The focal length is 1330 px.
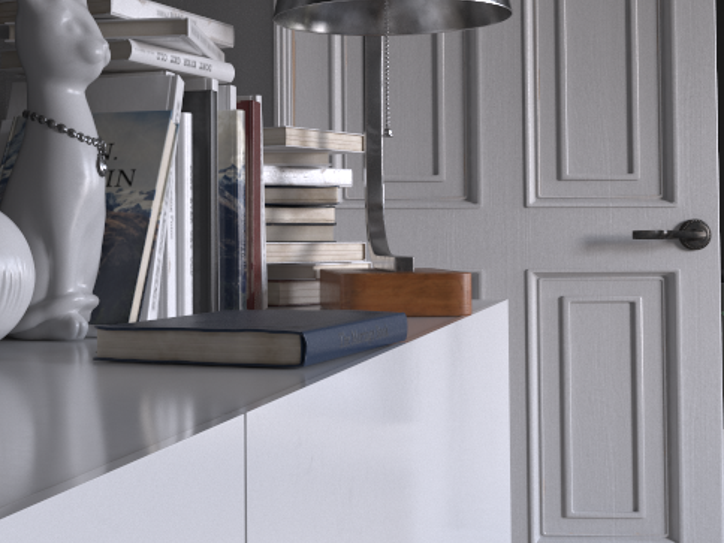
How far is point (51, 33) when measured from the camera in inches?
51.1

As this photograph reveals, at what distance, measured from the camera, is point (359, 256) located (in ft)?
6.90

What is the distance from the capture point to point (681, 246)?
3.47 metres

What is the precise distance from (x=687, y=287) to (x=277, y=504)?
2771mm

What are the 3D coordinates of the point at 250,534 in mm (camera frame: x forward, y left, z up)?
(784, 66, -154)

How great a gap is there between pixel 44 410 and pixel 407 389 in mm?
563

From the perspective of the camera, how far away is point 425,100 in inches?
136

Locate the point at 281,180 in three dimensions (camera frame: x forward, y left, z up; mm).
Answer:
(2053, 124, 141)

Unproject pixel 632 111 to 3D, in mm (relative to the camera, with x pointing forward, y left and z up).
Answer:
(3467, -683, 411)

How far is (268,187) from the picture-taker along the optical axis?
2.04 metres

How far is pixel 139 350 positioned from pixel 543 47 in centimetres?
254

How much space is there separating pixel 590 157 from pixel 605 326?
0.43 meters

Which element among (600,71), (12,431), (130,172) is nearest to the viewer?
(12,431)

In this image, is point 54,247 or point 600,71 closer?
point 54,247

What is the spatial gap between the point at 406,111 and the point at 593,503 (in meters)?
1.10

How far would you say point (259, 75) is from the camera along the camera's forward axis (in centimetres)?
313

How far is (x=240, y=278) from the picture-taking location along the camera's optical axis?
1.70 meters

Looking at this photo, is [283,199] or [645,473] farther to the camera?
[645,473]

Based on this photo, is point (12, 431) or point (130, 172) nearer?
point (12, 431)

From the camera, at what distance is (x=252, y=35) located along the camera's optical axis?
307 centimetres

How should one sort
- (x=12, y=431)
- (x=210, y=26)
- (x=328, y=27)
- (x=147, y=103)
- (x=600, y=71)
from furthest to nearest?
1. (x=600, y=71)
2. (x=328, y=27)
3. (x=210, y=26)
4. (x=147, y=103)
5. (x=12, y=431)

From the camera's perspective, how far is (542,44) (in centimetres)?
346

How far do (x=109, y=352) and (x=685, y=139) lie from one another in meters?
2.61
